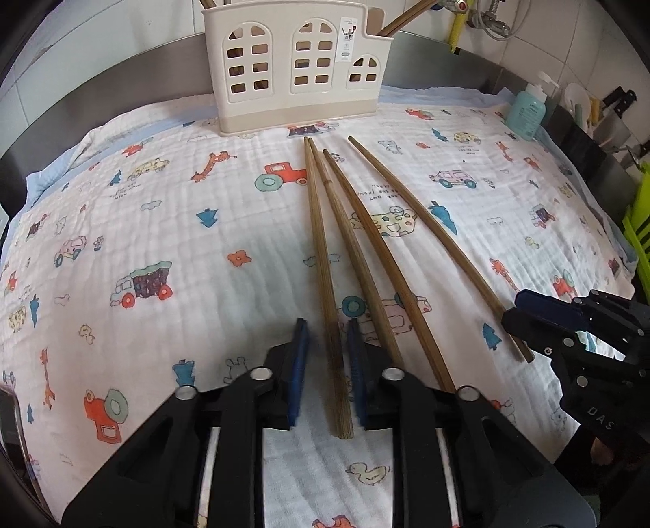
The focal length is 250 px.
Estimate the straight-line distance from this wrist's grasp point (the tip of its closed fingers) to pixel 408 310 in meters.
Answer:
0.047

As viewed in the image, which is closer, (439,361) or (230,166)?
(439,361)

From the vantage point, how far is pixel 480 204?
19.7 cm

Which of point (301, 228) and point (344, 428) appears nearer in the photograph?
point (344, 428)

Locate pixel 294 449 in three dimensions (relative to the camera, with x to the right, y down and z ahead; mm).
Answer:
(-16, 89, 95)

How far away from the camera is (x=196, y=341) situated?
0.118 meters

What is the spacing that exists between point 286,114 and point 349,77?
0.260 ft

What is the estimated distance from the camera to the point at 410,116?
28.0 cm

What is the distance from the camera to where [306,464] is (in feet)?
0.298

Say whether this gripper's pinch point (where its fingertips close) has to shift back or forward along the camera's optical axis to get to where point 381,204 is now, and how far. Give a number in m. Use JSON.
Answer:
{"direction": "forward", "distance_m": 0.049}

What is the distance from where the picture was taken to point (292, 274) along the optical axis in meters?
0.144

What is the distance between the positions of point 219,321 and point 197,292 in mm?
23

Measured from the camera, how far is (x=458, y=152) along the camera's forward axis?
0.243 meters

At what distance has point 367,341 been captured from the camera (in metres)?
0.126

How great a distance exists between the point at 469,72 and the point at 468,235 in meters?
0.471

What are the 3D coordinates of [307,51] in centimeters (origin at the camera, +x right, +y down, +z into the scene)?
(-1.9, -19.6, 17.1)

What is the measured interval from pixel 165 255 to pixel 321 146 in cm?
16.3

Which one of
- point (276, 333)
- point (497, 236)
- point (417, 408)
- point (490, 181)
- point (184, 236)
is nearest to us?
point (417, 408)

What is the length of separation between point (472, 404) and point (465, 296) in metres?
0.098

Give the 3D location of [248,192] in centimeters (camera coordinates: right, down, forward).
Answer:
(-6.0, -5.3, 17.8)

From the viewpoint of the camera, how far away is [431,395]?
67mm

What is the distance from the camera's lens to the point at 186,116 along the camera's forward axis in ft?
0.801

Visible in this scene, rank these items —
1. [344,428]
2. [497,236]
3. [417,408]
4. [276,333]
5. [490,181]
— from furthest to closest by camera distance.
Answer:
[490,181] > [497,236] > [276,333] > [344,428] > [417,408]

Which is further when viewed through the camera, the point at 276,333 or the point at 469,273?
the point at 469,273

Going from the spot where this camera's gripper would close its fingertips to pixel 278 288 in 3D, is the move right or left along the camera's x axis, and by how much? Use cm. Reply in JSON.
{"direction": "left", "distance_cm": 2.8}

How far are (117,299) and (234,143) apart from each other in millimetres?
175

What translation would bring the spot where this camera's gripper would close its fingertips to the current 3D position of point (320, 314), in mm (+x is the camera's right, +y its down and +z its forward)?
(-4, -7, 2)
